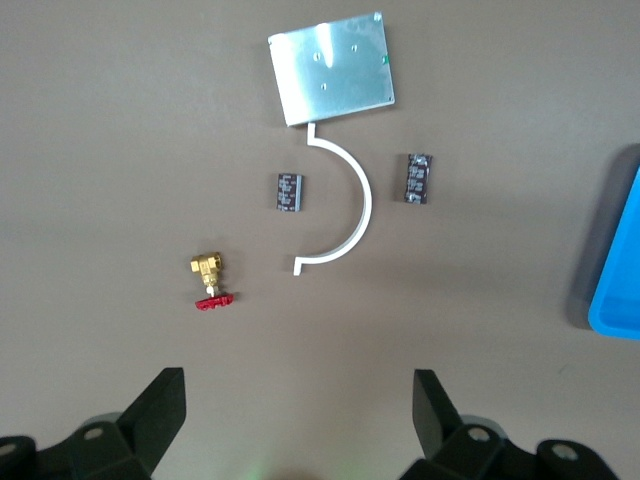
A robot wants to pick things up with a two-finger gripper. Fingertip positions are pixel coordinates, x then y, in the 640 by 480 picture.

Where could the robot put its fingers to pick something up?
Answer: [[397, 177], [431, 179]]

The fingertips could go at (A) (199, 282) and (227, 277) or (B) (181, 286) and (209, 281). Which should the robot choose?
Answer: A

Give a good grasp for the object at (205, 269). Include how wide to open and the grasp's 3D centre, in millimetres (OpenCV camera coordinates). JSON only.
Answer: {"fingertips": [[198, 279], [226, 277]], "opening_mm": 40, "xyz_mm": [-154, 48, 539]}

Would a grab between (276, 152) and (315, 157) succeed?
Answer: No

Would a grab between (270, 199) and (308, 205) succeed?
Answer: Yes

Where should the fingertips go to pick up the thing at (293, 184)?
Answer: [[271, 190], [308, 192]]

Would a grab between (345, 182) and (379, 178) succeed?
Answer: Yes

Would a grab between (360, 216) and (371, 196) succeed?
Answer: No

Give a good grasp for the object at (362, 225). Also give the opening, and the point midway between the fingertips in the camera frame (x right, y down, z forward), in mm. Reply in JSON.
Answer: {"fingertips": [[355, 205], [376, 207]], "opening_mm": 29, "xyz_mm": [57, -50, 514]}

